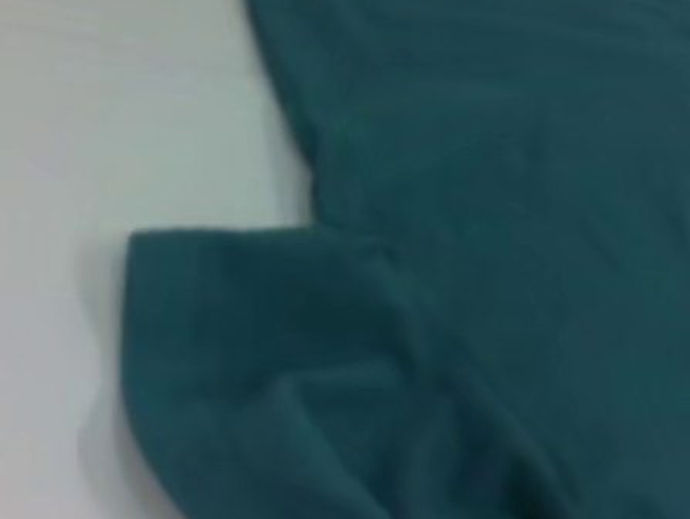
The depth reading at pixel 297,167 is 13 in.
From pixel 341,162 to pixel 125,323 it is 4 in.
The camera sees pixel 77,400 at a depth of 9 in.
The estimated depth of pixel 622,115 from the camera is 17 in.
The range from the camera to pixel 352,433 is 10 in.
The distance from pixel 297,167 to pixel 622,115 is 7 in.
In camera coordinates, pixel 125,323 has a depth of 10 in.
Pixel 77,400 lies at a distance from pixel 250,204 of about 4 in.
